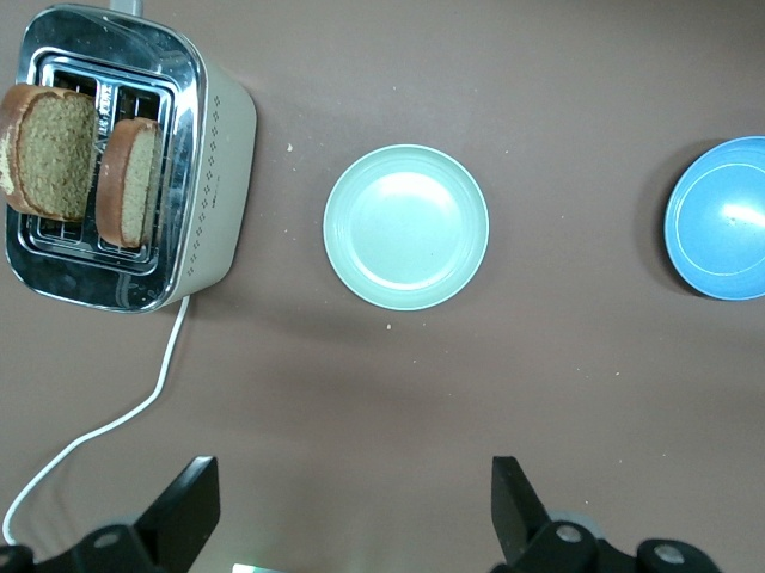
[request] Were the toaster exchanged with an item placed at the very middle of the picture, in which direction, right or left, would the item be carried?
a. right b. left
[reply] b
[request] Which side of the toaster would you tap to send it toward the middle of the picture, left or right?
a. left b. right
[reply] a
